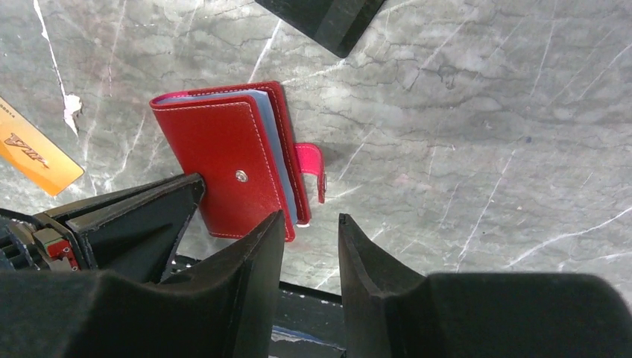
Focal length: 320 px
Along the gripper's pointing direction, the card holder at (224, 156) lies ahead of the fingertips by 5.4 centimetres.
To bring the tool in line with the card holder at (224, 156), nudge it left.
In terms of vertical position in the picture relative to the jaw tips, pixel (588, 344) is further down.
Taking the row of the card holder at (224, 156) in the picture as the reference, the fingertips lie below it.
